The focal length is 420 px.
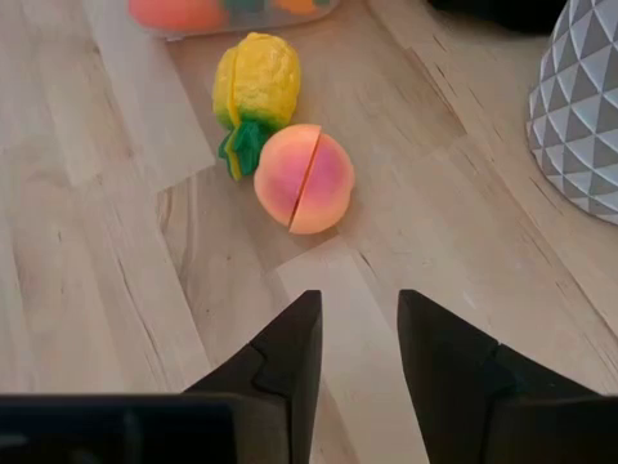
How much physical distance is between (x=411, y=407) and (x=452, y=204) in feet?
0.353

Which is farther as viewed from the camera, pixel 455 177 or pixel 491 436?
pixel 455 177

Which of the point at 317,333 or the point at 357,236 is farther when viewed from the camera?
the point at 357,236

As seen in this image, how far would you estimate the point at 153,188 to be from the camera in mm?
263

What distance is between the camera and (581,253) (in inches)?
8.06

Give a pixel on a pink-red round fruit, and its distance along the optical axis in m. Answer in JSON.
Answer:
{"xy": [305, 178], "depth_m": 0.198}

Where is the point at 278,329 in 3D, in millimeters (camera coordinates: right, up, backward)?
(-6, -19, -80)

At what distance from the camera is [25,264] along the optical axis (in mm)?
259

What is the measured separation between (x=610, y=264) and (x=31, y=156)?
355 millimetres

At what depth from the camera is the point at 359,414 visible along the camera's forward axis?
7.83 inches

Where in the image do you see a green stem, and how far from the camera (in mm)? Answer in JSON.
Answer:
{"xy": [249, 146], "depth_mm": 234}

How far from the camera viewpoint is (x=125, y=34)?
313 millimetres

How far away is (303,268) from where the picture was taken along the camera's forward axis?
0.228m

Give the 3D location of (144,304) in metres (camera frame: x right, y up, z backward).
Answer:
(-0.092, -0.041, -0.237)

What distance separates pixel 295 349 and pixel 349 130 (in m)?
0.200

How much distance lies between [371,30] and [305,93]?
63 mm

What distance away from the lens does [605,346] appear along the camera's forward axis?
0.619 ft

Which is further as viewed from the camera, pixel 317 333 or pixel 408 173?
pixel 408 173

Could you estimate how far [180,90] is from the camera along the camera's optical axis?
0.938 ft
